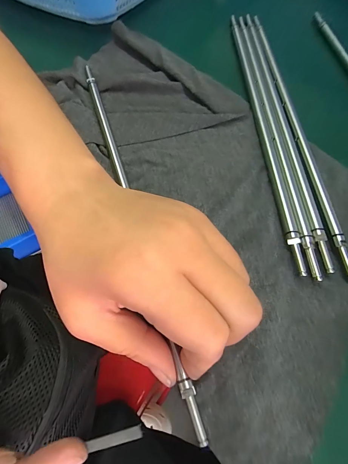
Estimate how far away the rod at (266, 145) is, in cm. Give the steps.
Endpoints: (235, 17), (302, 276)
True size ≈ 20.4 cm
Size in the image = √((302 − 235)² + (276 − 17)²) = 268 px
Focal length ≈ 260 px
Distance from the camera = focal length × true size ÷ size in the image = 260 × 20.4 ÷ 268 = 19.8 cm
